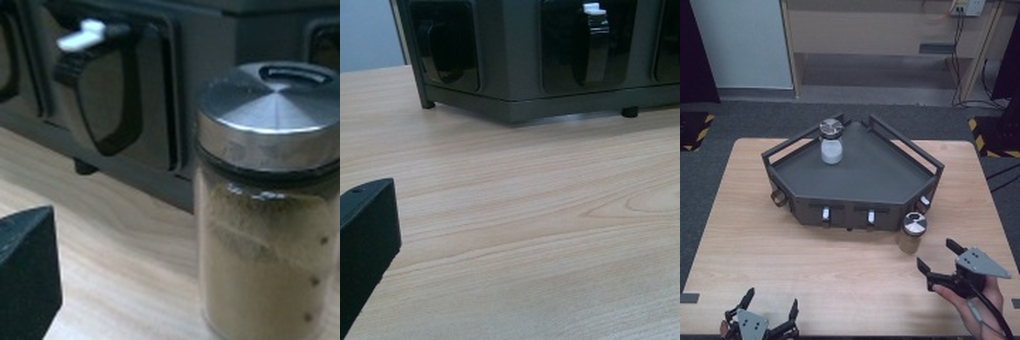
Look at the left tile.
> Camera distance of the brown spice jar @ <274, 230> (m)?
Roughly 0.136 m from the viewpoint.
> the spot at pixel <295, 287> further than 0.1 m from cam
yes
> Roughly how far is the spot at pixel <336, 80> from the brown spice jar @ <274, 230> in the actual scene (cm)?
It's about 5.4 cm.
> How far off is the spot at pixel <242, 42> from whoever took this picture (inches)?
About 6.4 in.
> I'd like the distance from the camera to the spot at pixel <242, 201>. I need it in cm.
That's 13.6 cm.
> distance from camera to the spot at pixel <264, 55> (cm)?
Close to 16.7 cm.
